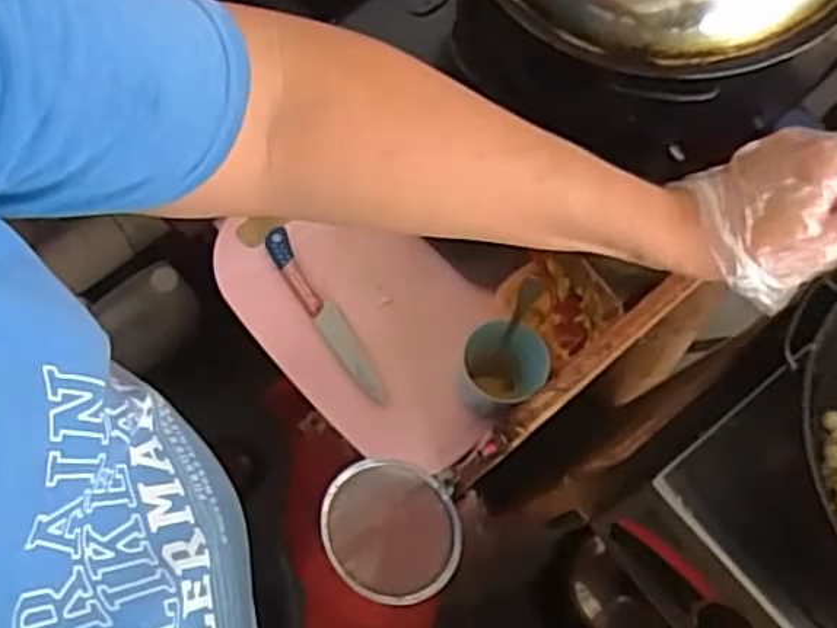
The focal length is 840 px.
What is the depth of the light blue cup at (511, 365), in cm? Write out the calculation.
Opposite edges: (495, 319), (494, 411)
Real size parallel to the image plane ≈ 8.4 cm
Apparent size = √((495 − 494)² + (411 − 319)²) = 92 px
Depth = focal length × real size / apparent size = 840 × 8.4 / 92 = 76.7 cm
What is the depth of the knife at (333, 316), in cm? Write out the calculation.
Opposite edges: (270, 230), (383, 405)
Real size parallel to the image plane ≈ 20.7 cm
Apparent size = √((383 − 270)² + (405 − 230)²) = 208 px
Depth = focal length × real size / apparent size = 840 × 20.7 / 208 = 83.6 cm
